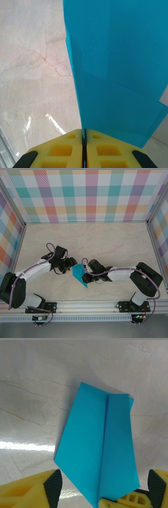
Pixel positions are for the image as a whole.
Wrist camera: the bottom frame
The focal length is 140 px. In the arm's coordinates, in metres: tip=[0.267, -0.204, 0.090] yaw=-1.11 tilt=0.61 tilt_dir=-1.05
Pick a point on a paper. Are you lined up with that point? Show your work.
Paper: at (98, 445)
Spot straight below the gripper: (65, 435)
Error right in the image ≈ 0.038 m
Error up in the image ≈ -0.023 m
Image right, in the arm's axes = (cos(yaw), sin(yaw)) = (cos(-1.11), sin(-1.11)) = (0.445, -0.896)
Image up, in the arm's axes = (-sin(yaw), cos(yaw)) = (0.896, 0.445)
Move = error right × image right + error up × image up = 0.038 × (0.445, -0.896) + (-0.023) × (0.896, 0.445) = (-0.004, -0.044) m
New position = tip + move = (0.267, -0.204) + (-0.004, -0.044) = (0.263, -0.248) m
Length of the move = √((-0.004)² + (-0.044)²) = 0.044 m
Lined up (within 0.02 m)? 0.044 ≥ 0.02, so no
